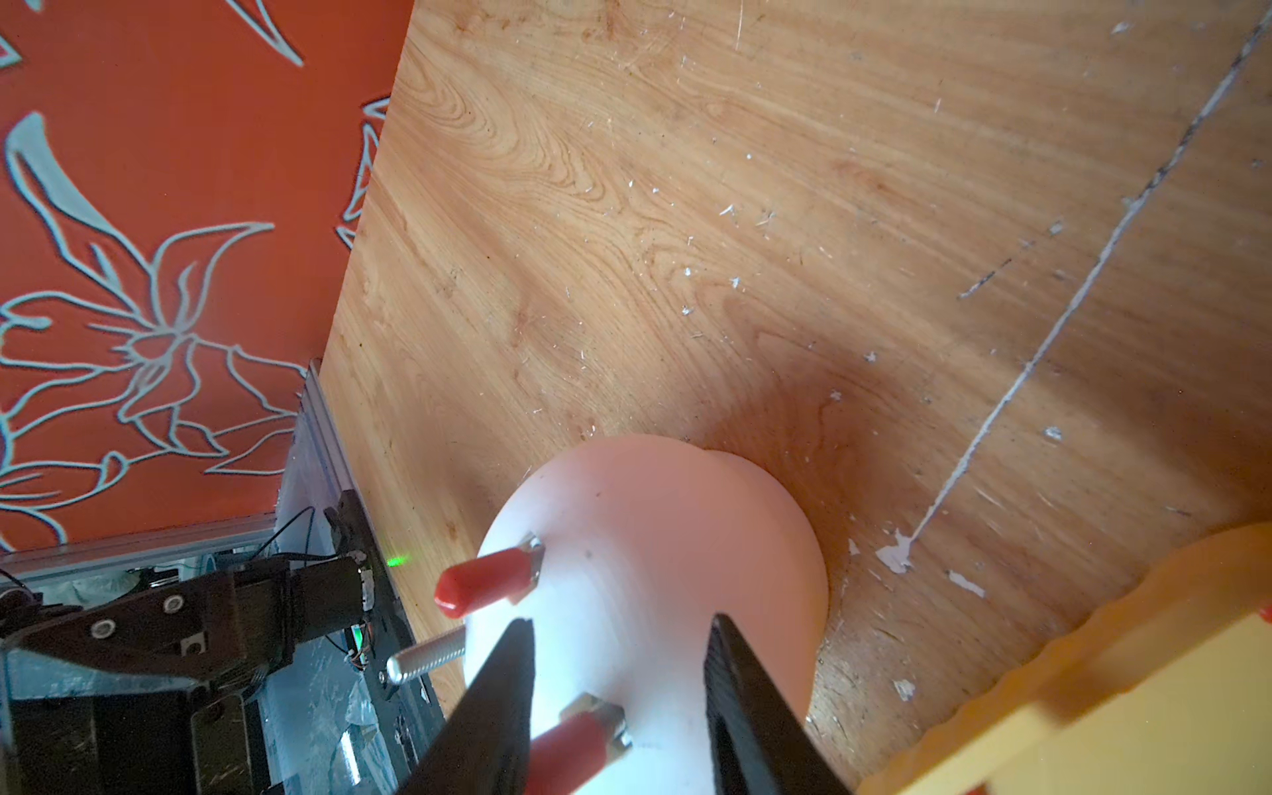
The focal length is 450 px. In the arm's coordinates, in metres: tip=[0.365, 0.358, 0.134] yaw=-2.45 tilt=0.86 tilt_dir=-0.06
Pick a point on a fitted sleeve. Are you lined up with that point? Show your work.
Fitted sleeve: at (570, 750)
Going straight down, the gripper lands at: (680, 610)
Error right in the picture ≈ -0.008 m
Error up in the picture ≈ -0.021 m
Picture right, in the arm's axes = (cos(yaw), sin(yaw)) = (cos(-2.45), sin(-2.45)) = (-0.770, -0.638)
Picture up, in the arm's axes = (-sin(yaw), cos(yaw)) = (0.638, -0.770)
Move = error right × picture right + error up × picture up = -0.008 × (-0.770, -0.638) + (-0.021) × (0.638, -0.770) = (-0.007, 0.021) m
New position = tip + move = (0.365, 0.358) + (-0.007, 0.021) = (0.358, 0.379) m
Length of the move = √((-0.007)² + 0.021²) = 0.022 m
Lined up (within 0.02 m)? 0.022 ≥ 0.02, so no
